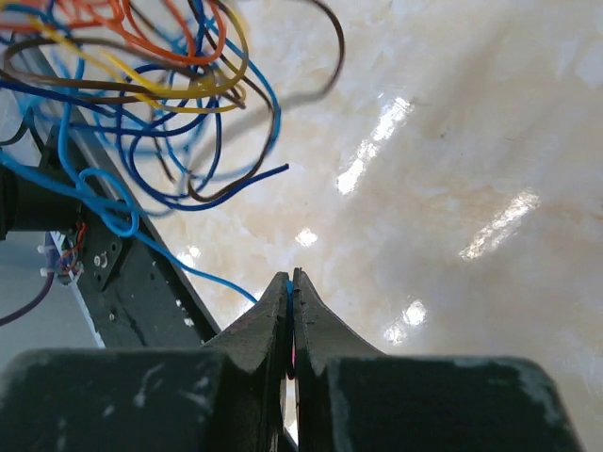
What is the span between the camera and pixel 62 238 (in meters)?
0.418

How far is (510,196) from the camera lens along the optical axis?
0.159 m

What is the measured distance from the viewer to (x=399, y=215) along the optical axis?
18.8 cm

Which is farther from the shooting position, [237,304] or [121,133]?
[121,133]

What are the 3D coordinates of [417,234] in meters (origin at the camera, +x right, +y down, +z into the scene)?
(0.058, 0.003, 0.183)

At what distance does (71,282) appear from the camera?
0.396 metres

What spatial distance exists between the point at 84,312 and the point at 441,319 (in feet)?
1.172

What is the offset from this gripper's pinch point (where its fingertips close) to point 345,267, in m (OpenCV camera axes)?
(0.028, 0.001, 0.058)

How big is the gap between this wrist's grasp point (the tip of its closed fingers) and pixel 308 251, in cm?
7.3

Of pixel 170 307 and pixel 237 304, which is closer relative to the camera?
pixel 237 304

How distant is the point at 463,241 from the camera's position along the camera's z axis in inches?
6.70

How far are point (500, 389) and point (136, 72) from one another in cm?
37.1

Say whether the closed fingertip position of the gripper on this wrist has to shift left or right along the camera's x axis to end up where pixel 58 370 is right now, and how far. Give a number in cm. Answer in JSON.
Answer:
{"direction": "left", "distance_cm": 1.8}

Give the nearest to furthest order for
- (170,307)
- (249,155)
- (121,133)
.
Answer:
1. (249,155)
2. (170,307)
3. (121,133)

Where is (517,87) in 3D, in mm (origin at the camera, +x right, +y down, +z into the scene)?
(93, -61, 157)

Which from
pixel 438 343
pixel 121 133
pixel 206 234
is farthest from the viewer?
pixel 121 133

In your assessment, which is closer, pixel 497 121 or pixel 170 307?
pixel 497 121

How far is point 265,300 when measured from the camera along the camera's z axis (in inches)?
4.30

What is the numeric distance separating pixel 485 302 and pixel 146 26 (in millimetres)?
338

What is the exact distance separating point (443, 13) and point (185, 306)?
25.5cm

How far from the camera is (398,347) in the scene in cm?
18.9

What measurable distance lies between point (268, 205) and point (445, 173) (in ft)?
0.362

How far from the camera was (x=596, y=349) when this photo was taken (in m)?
0.142

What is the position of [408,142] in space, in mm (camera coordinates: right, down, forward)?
(54, -43, 185)

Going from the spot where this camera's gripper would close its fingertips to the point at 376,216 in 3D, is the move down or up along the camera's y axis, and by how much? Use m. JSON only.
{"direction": "up", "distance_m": 0.027}

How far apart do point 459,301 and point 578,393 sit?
0.180 ft

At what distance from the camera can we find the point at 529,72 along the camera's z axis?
0.154m
